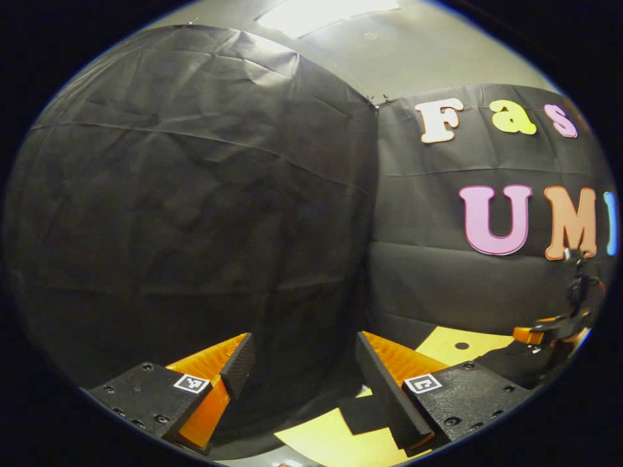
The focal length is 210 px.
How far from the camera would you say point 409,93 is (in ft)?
3.016

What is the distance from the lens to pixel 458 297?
0.650 m

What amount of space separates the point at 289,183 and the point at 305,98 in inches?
16.60

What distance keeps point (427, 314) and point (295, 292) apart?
1.994 ft

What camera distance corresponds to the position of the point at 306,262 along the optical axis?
653mm

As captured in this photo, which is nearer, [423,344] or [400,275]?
[423,344]

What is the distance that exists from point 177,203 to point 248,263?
24.5cm

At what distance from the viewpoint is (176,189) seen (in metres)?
0.369

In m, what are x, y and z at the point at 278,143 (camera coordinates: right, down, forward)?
(-0.097, -0.310, 0.560)

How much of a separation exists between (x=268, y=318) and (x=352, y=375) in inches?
25.89

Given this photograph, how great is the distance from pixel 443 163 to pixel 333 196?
55.0 cm

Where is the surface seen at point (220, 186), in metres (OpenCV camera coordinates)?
(-0.215, -0.128, 0.445)

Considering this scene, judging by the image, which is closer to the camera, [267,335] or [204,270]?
[204,270]

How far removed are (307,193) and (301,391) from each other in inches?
35.57

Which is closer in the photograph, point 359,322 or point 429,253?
point 429,253

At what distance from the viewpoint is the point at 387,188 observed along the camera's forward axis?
0.970 meters

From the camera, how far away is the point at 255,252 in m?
0.521

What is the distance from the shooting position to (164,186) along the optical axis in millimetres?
348

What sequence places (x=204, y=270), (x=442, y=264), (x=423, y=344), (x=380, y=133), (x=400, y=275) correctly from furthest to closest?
(x=380, y=133) > (x=400, y=275) > (x=442, y=264) > (x=423, y=344) > (x=204, y=270)

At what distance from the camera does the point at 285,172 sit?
582 mm

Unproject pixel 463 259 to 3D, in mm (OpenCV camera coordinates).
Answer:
(613, 115, 659)

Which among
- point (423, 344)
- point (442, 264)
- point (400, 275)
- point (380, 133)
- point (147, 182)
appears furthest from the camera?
point (380, 133)

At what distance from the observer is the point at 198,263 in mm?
413
